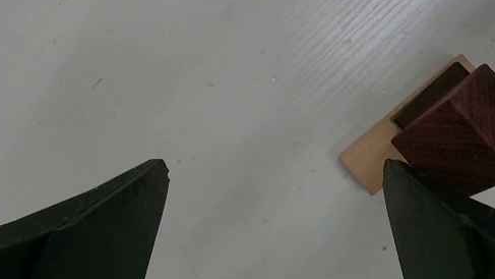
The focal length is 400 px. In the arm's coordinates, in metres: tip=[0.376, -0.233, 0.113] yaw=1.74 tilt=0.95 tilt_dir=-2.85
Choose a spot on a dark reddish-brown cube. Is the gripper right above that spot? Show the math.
Dark reddish-brown cube: pixel (473, 142)
Going straight down, the gripper lands at: (306, 158)
Error right in the image ≈ 0.064 m
Error up in the image ≈ 0.009 m
Image right, in the arm's axes = (cos(yaw), sin(yaw)) = (cos(1.74), sin(1.74)) = (-0.168, 0.986)
Image up, in the arm's axes = (-sin(yaw), cos(yaw)) = (-0.986, -0.168)
Move = error right * image right + error up * image up = 0.064 * (-0.168, 0.986) + 0.009 * (-0.986, -0.168) = (-0.020, 0.062) m
Target = tip + move = (0.376, -0.233) + (-0.020, 0.062) = (0.356, -0.171) m
Distance to move = sqrt((-0.020)^2 + 0.062^2) = 0.065 m
Lined up (within 0.02 m)? 0.065 >= 0.02, so no
